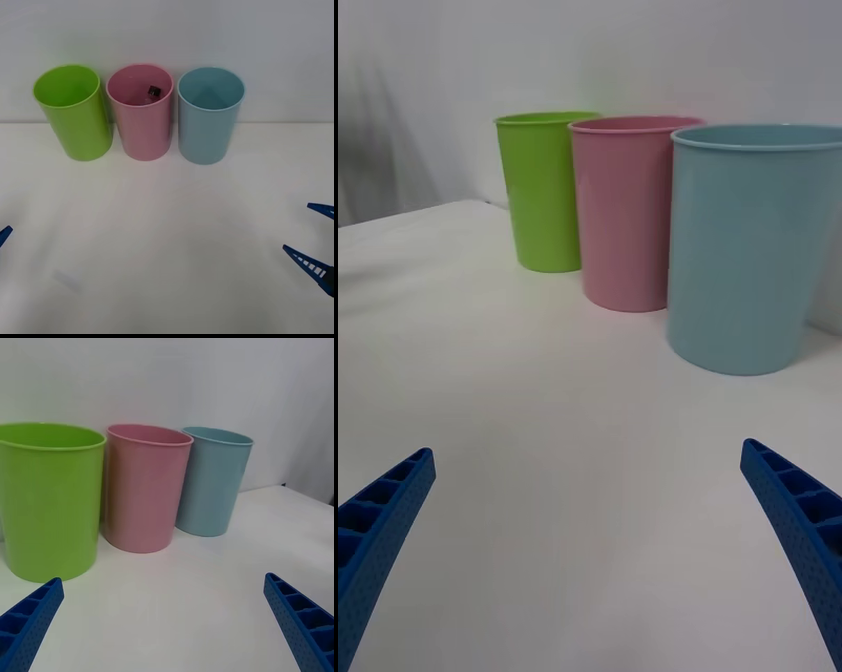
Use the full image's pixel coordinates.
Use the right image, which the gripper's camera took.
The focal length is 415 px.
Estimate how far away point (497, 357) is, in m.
0.48
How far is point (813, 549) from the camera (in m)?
0.09
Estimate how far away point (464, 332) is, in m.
0.53
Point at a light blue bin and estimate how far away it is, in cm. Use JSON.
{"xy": [750, 247], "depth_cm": 35.7}
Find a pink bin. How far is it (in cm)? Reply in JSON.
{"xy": [630, 210], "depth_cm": 47.6}
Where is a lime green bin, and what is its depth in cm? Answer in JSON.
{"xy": [545, 190], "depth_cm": 59.7}
